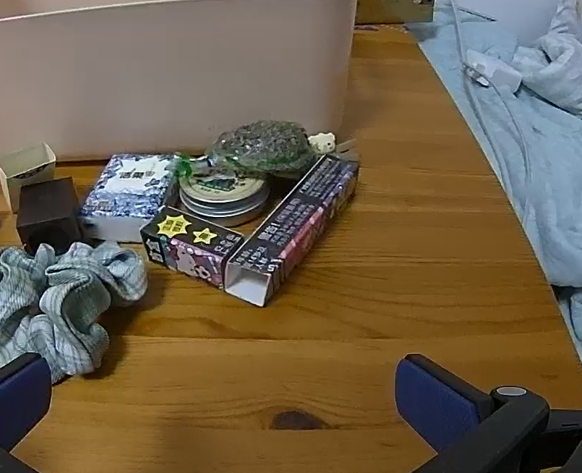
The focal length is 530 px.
**Question:** Tell me how far into the scene the crumpled green-checked fabric scrunchie at (58, 301) sits, measured from the camera. Report lengths in centimeters.
**Answer:** 20.9

**Question:** Which of the surface at (442, 22) and the surface at (467, 179) is at the greater distance from the camera?
**Answer:** surface at (442, 22)

**Question:** Under 10 cm from the camera, the surface at (455, 298)? Return a boolean.
**Answer:** false

